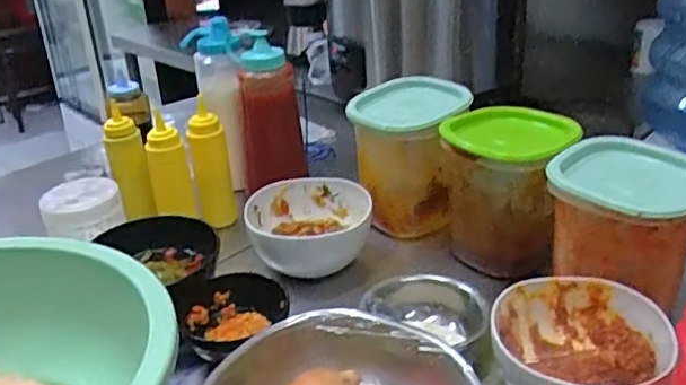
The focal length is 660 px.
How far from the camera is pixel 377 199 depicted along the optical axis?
0.831m

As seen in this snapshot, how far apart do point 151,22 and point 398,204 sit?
1797 millimetres

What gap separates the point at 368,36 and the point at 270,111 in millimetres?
344

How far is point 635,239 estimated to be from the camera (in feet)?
1.914

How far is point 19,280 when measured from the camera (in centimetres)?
62.9

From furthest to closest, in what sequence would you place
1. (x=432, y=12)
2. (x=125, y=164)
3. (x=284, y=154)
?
(x=432, y=12) > (x=284, y=154) > (x=125, y=164)

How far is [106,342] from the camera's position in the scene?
0.657 meters

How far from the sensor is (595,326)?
24.52 inches

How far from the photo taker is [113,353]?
2.171 ft

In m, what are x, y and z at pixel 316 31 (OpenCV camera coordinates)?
(-0.060, -0.363, 1.485)

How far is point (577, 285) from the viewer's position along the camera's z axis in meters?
0.623

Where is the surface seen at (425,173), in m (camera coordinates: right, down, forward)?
(0.100, -0.023, 0.798)

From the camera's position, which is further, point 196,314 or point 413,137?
point 413,137

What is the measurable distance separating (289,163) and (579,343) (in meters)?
0.512

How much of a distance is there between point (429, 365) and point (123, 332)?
301mm

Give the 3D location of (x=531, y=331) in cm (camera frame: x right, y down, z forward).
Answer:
(17.7, 13.0, 61.9)

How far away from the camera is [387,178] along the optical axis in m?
0.824

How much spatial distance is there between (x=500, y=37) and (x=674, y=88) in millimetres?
295

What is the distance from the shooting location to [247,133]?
3.091 feet

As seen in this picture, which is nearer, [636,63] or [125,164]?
[125,164]

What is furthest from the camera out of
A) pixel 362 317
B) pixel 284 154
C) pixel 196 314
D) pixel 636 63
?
pixel 636 63

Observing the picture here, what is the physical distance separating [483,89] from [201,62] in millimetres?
526

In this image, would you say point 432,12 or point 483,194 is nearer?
point 483,194
